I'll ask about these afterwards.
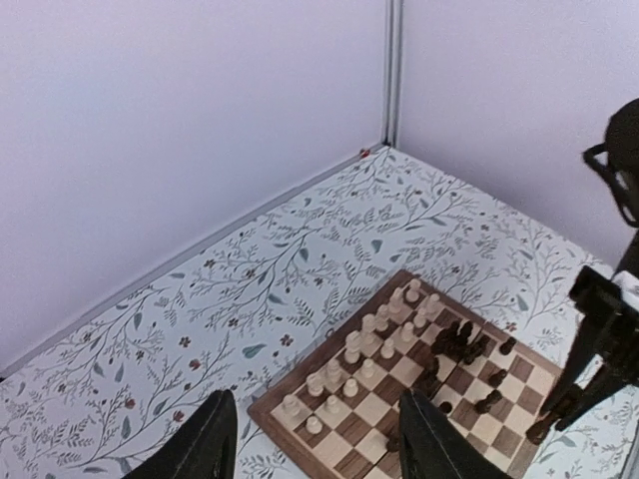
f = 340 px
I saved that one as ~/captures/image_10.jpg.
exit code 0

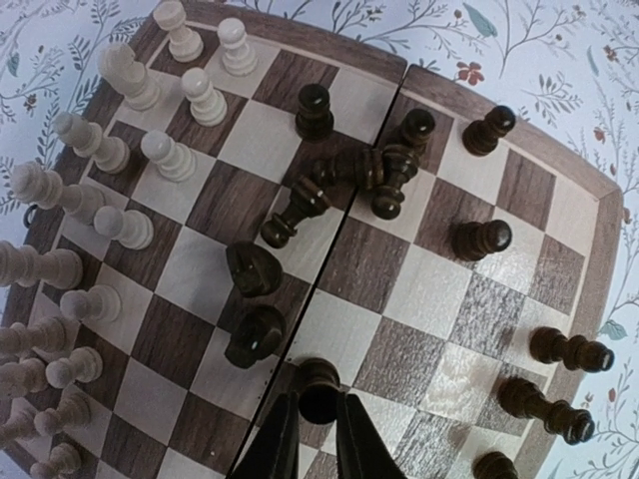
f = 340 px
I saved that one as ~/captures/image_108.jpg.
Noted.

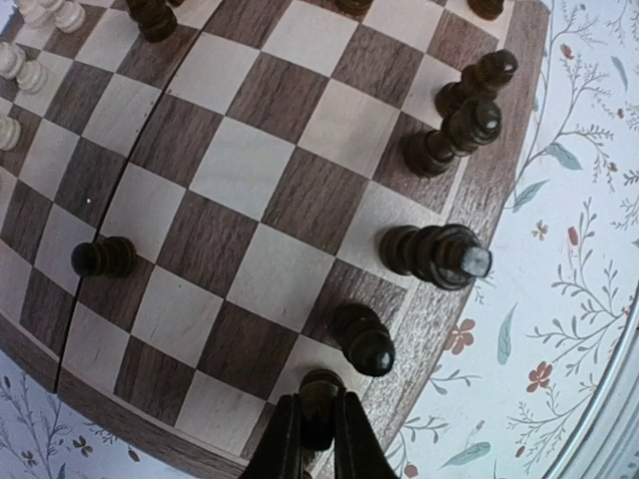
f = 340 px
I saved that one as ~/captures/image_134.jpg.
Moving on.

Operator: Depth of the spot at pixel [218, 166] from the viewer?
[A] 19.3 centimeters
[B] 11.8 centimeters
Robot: B
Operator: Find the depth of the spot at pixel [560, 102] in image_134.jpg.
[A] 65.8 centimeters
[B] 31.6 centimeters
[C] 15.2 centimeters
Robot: C
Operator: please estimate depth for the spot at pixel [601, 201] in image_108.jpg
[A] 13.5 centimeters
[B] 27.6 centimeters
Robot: A
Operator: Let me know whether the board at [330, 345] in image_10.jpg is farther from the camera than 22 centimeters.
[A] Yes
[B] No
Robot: A
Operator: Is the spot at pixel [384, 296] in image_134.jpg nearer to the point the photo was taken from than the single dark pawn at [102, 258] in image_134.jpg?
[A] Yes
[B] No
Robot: B
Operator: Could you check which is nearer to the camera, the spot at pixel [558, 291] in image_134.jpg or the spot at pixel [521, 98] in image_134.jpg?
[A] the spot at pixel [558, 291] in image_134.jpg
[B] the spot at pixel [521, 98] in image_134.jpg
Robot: B
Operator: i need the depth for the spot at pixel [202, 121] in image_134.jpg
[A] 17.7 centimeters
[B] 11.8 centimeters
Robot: B
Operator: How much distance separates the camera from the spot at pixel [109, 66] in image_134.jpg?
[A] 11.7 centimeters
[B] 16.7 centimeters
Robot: A
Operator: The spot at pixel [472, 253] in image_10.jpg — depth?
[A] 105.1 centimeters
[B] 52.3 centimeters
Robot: B
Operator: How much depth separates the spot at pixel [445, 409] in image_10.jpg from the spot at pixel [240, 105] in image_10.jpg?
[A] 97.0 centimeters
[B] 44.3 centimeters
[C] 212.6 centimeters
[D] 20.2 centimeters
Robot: D
